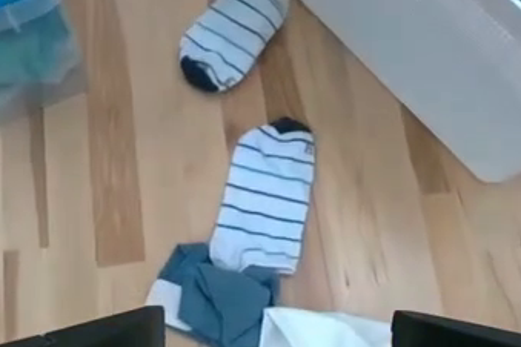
Determine whether the striped sock at pixel (255, 240) is wider than 4 centimeters. Answer: Yes
How far away does the striped sock at pixel (255, 240) sit from the point where this was shot? (Unit: centimetres) A rough figure will do. Answer in a sentence. Answer: The z-distance from the camera to the striped sock at pixel (255, 240) is 46 centimeters.
